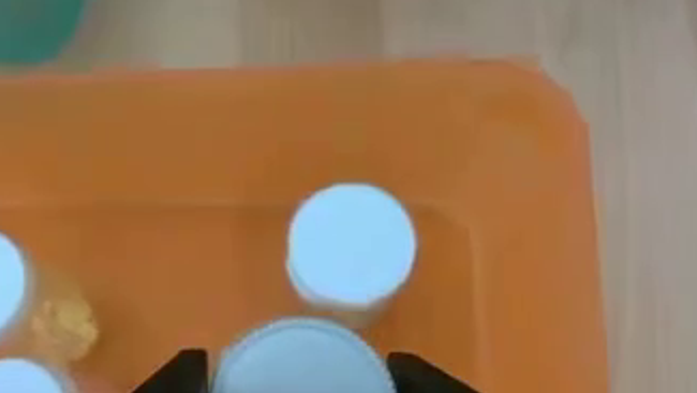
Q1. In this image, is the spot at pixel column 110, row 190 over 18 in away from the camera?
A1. nope

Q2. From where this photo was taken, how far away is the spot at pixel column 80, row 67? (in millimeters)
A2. 231 mm

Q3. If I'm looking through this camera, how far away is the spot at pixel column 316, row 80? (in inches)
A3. 6 in

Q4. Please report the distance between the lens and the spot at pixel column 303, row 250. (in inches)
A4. 6 in

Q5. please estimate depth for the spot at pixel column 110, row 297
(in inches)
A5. 8 in

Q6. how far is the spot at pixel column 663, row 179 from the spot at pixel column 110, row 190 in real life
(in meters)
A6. 0.17 m

